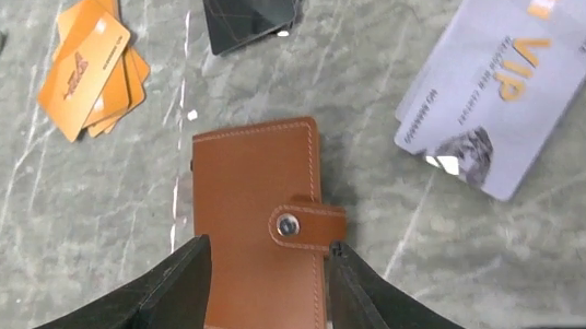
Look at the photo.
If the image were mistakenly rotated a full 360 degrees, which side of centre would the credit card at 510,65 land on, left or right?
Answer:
right
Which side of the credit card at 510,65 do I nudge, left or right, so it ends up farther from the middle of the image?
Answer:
left
